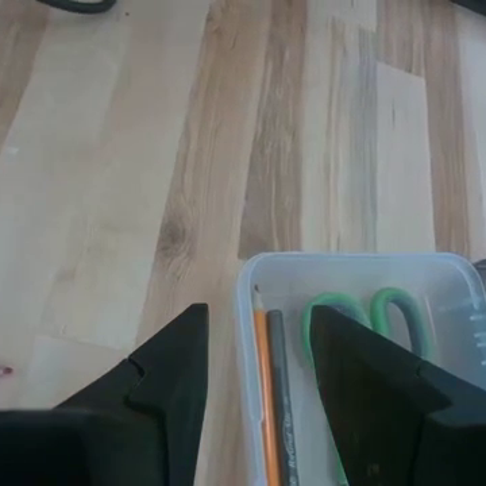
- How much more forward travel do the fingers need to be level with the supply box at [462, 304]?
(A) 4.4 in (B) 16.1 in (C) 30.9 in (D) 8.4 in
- A
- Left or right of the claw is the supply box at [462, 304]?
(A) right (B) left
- A
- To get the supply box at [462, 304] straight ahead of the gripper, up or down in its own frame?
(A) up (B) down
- B
